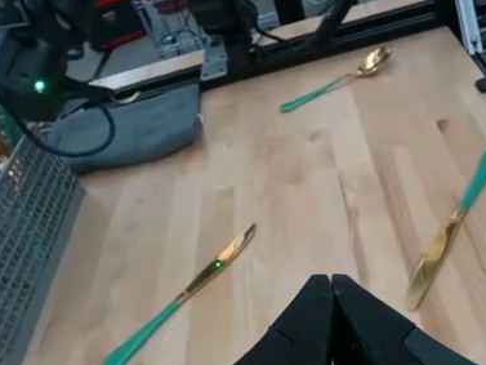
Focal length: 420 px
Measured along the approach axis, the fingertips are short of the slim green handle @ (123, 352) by 0.273 m.
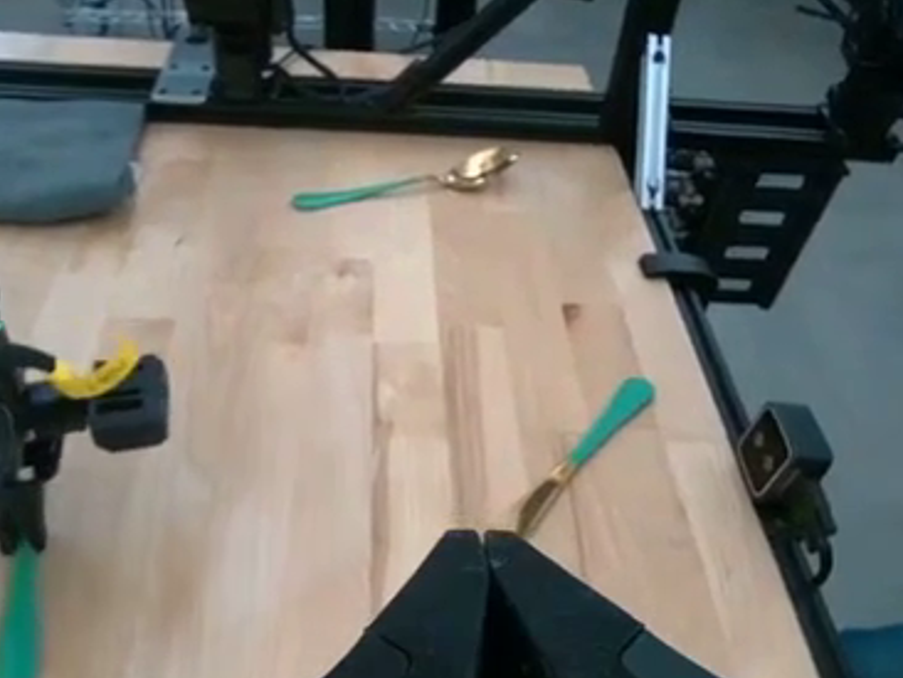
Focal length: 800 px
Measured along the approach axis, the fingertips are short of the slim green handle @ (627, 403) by 0.408 m.
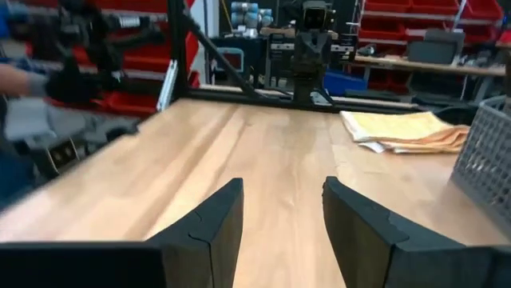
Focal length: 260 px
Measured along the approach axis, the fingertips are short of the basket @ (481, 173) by 0.233 m.
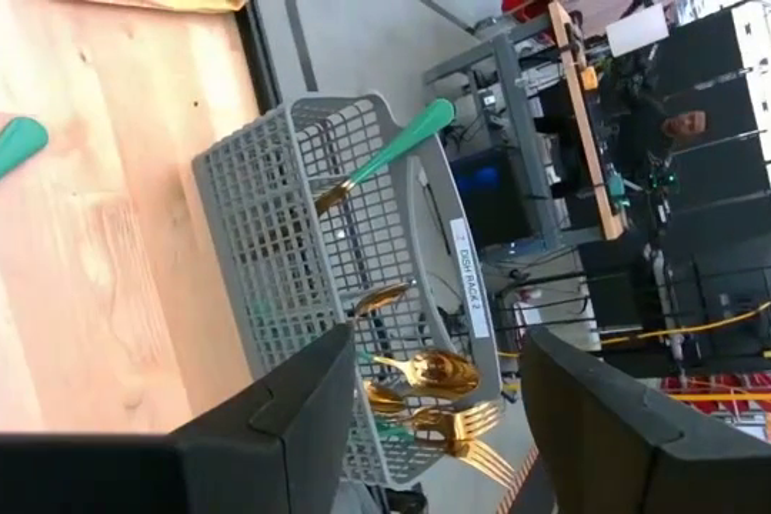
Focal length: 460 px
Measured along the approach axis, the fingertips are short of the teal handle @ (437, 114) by 0.281 m.
